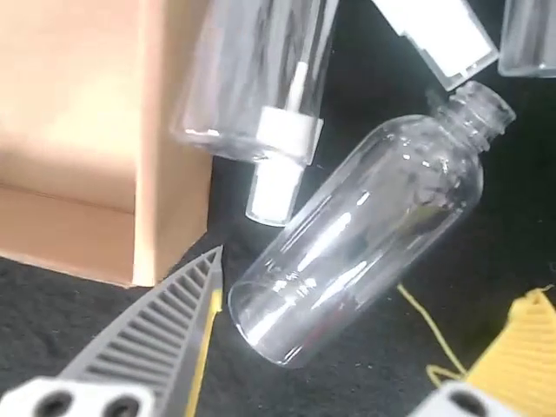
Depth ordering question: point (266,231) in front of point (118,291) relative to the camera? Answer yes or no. yes
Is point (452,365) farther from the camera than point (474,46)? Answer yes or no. yes
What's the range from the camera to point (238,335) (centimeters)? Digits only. 19.5
